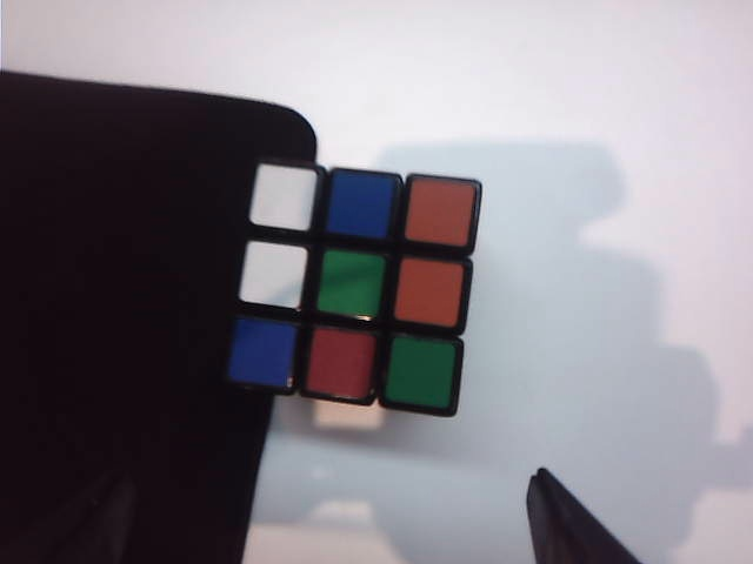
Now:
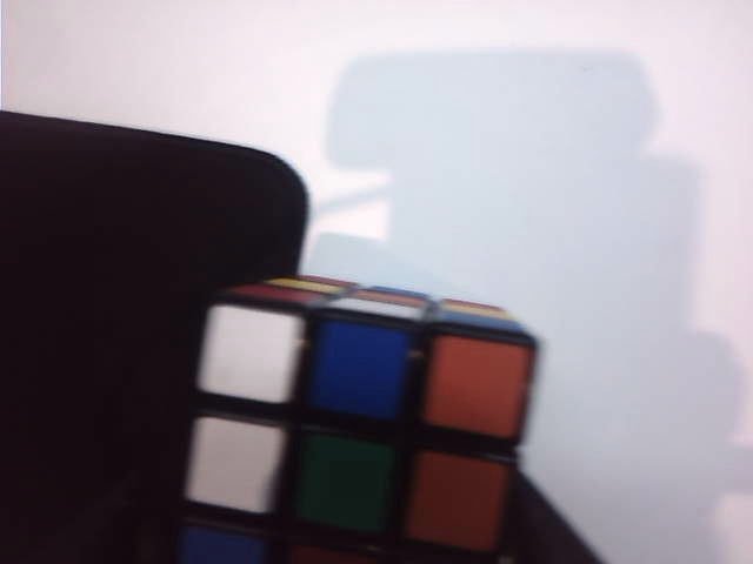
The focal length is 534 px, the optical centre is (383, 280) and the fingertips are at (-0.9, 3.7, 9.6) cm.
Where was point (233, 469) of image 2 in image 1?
[272, 277]
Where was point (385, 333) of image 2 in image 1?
[376, 180]
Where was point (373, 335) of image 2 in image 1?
[368, 182]
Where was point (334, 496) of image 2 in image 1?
[343, 293]
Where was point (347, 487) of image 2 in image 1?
[352, 287]
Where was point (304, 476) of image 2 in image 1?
[321, 280]
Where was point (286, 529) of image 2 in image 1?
[309, 319]
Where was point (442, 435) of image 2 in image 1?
[418, 247]
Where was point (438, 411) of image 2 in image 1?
[414, 231]
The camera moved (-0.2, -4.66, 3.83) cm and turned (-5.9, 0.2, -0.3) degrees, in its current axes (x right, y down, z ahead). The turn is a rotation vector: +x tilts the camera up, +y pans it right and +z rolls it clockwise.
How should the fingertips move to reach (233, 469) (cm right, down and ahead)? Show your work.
Same point in image 1: (272, 277)
Lens distortion: small
Corrected for the turn = (272, 277) rotated by (5.9, -0.2, 0.3) degrees = (270, 221)
Shift in y = 221 - 469 = -248 px
Pixels from centre = 221 - 280 = -59 px
Depth = (focal length * move down - pixels from centre * move ahead) / shift = (534 * (-4.66) - (-59) * 3.83) / (-248) = (-2488.44 - (-225.97)) / (-248) = -2262.47 / (-248) = 9.1 cm
Right of the camera = (x - centre x) * depth / focal length = (233 - 383) * 9.1 / 534 = -2.6 cm
Down from the camera = (y - centre y) * depth / focal length = (469 - 280) * 9.1 / 534 = 3.2 cm
Offset = (right, down, depth) - fingertips = (-2.6, 3.2, 9.1) - (-0.9, 3.7, 9.6) = (-1.7, -0.5, -0.5) cm
Between the fingers? yes
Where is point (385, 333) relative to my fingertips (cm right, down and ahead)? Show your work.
Same point in image 1: (376, 180)
Lens distortion: small
Corrected for the turn = (376, 180) rotated by (5.9, -0.2, 0.3) degrees = (375, 122)
Shift in y = 122 - 333 = -211 px
Pixels from centre = 122 - 280 = -158 px
Depth = (focal length * move down - pixels from centre * move ahead) / shift = (534 * (-4.66) - (-158) * 3.83) / (-211) = (-2488.44 - (-605.14)) / (-211) = -1883.3 / (-211) = 8.9 cm
Right of the camera = (x - centre x) * depth / focal length = (385 - 383) * 8.9 / 534 = 0.0 cm
Down from the camera = (y - centre y) * depth / focal length = (333 - 280) * 8.9 / 534 = 0.9 cm
Offset = (right, down, depth) - fingertips = (0.0, 0.9, 8.9) - (-0.9, 3.7, 9.6) = (0.9, -2.8, -0.7) cm
Between the fingers? no
